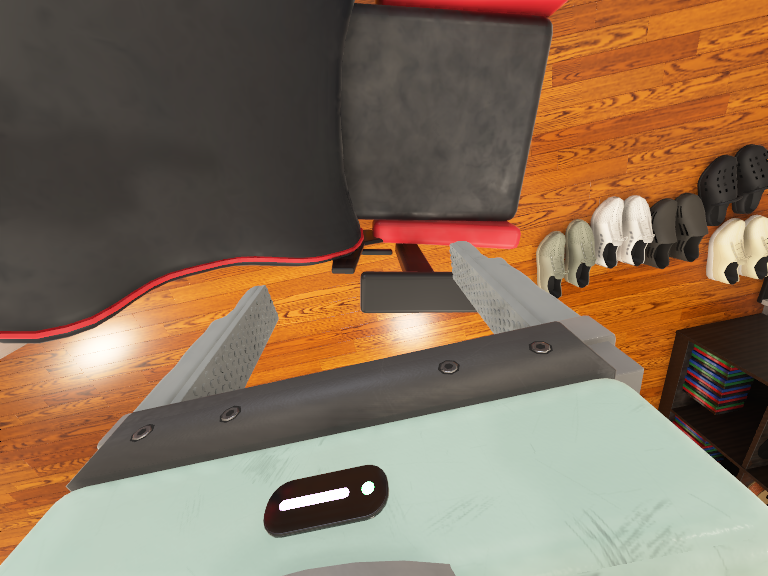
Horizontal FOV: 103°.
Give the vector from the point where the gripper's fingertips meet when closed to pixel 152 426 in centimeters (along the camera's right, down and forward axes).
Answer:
(-4.0, 3.6, -11.5)

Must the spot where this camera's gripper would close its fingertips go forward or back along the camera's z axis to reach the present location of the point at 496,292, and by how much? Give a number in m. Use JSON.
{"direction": "back", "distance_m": 0.068}

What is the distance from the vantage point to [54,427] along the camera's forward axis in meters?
1.54

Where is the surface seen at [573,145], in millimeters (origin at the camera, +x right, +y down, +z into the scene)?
(730, -549, 1174)

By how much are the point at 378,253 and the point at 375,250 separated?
0.01 meters

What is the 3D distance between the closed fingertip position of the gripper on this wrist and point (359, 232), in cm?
44.1

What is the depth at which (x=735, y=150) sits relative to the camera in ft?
4.02

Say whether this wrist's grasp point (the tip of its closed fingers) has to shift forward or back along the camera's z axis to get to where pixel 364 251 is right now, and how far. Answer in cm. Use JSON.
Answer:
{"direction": "forward", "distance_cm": 56.2}

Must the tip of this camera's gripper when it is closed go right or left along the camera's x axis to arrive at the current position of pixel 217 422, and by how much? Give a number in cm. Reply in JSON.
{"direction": "left", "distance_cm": 2.3}

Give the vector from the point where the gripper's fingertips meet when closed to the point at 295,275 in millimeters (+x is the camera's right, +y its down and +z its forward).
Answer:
(-366, -50, 1122)

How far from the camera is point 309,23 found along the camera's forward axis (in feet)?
1.50

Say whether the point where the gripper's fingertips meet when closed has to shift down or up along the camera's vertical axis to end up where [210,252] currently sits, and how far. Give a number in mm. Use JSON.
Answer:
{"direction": "up", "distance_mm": 46}

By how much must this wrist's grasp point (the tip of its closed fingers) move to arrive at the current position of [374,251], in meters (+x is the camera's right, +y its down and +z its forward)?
(-0.010, -0.086, 0.564)

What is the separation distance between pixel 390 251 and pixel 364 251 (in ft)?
0.21

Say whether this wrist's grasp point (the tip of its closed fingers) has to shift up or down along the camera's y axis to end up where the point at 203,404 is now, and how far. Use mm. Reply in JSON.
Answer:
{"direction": "down", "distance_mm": 32}

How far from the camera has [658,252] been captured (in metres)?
1.35

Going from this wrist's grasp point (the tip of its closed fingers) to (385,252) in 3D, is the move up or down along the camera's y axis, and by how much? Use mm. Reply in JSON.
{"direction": "up", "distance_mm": 84}

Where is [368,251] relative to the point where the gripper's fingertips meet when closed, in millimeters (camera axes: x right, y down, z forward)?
(-24, -86, 563)

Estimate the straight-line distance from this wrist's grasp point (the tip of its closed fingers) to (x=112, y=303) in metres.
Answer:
0.35
